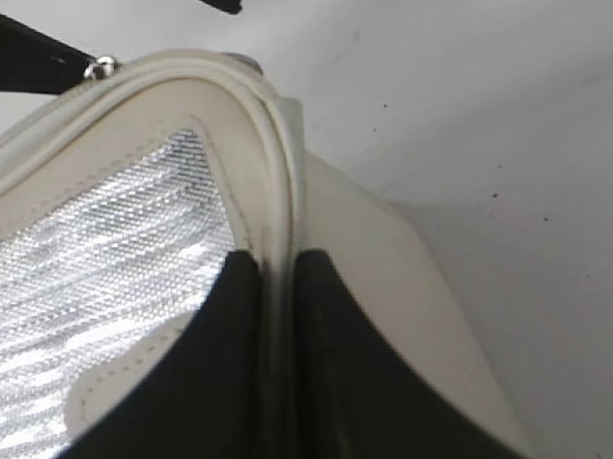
Now determine: the spot at 490,91 or the spot at 317,24, which is farther from the camera? spot at 317,24
depth of the spot at 330,434
[centimeters] Just the number. 7.0
Compare the spot at 160,369 with the spot at 603,117: which one is closer to the camera? spot at 160,369
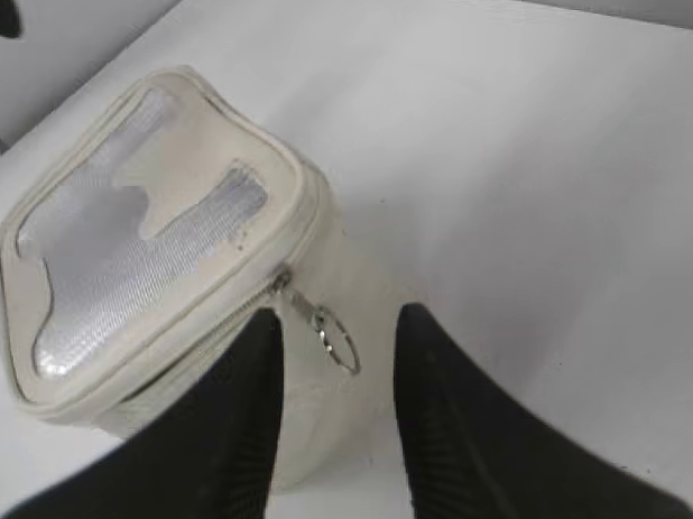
Now determine: the spot at 486,333 or the spot at 297,388, which is farther from the camera? spot at 486,333
depth of the spot at 674,448
[centimeters] Just the number. 24.3
Compare the spot at 563,288 with the spot at 149,311: which one is closer to the camera? spot at 149,311
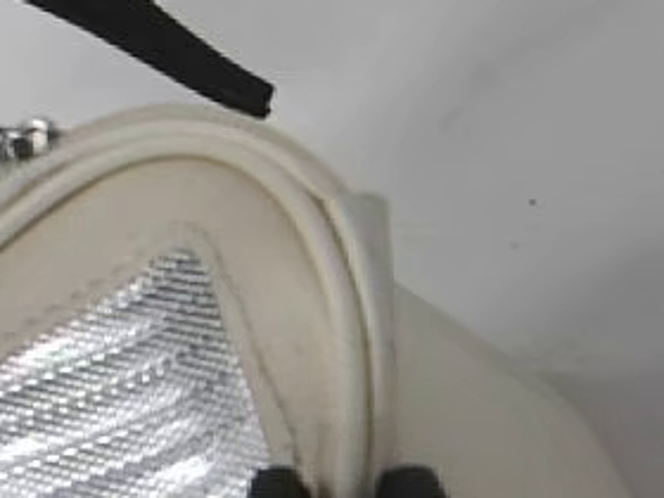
depth of the spot at 465,107
[centimeters] Just the number. 29.4
Compare the spot at 482,181 with the spot at 84,69: which one is closer to the camera? spot at 482,181
